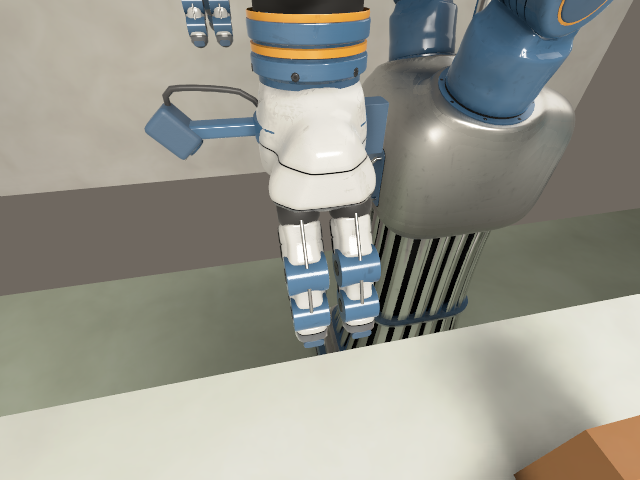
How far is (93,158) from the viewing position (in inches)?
89.70

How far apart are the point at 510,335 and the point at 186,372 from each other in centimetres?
128.8

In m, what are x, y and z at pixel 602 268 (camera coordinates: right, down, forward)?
(1.643, 0.166, 1.783)

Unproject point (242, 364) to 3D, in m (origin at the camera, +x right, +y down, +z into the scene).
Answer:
(-0.336, 0.539, 1.328)

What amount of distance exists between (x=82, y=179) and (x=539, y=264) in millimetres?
3226

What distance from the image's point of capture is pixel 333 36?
0.13 m

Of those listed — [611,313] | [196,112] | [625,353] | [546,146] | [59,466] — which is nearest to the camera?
[59,466]

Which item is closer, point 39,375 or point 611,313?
point 611,313

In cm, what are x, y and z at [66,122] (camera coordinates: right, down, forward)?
(-173.2, -80.3, 209.5)

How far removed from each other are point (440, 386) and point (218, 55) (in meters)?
2.32

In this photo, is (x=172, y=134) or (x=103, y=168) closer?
(x=172, y=134)

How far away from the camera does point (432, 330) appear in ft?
3.01

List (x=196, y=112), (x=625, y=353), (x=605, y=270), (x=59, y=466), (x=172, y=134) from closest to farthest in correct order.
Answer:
(x=172, y=134) → (x=59, y=466) → (x=625, y=353) → (x=605, y=270) → (x=196, y=112)

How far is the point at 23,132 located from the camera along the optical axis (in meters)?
2.08

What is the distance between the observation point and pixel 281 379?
1.173 ft

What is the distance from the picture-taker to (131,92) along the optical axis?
2.06 meters

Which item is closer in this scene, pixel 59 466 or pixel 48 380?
pixel 59 466

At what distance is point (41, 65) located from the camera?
187.5 cm

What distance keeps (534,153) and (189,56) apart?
7.150 ft

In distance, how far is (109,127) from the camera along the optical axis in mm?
2168

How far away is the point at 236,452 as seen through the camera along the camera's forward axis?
303 mm

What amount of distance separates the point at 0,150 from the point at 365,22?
9.942ft

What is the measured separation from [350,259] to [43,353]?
1788 millimetres
